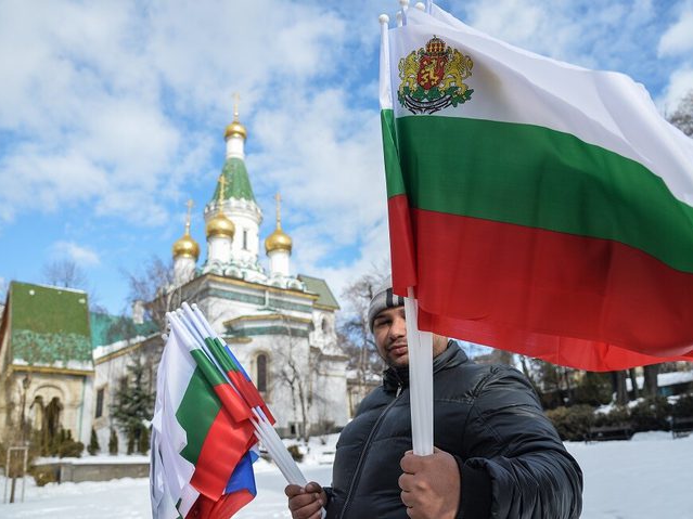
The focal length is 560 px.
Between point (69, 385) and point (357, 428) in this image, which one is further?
point (69, 385)

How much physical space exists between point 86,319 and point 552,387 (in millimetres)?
28344

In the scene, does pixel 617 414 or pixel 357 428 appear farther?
pixel 617 414

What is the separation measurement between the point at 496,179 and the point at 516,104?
11.6 inches

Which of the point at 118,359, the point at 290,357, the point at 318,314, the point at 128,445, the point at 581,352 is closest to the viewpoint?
the point at 581,352

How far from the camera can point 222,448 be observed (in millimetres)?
3176

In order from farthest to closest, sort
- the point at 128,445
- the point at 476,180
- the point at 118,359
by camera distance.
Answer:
the point at 118,359
the point at 128,445
the point at 476,180

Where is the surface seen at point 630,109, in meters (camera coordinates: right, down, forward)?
(1.00, -0.53, 1.98)

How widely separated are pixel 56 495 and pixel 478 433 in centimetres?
1694

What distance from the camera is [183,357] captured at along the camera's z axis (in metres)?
3.49

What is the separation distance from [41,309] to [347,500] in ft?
111

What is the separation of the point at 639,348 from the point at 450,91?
1091 mm

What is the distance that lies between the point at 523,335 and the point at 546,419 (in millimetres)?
336

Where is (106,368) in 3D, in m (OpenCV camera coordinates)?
(-17.20, 7.86, 40.72)

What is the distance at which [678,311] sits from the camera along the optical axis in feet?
5.99

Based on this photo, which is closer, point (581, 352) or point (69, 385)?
point (581, 352)

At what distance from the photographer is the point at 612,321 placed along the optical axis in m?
1.86

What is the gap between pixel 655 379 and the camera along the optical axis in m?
24.8

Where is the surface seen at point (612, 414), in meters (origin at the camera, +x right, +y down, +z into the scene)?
(8.64, 5.04, 18.27)

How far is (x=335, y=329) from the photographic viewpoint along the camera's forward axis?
4845 centimetres

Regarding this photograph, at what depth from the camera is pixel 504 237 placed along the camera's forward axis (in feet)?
6.35

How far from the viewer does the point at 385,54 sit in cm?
205

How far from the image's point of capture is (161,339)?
105ft
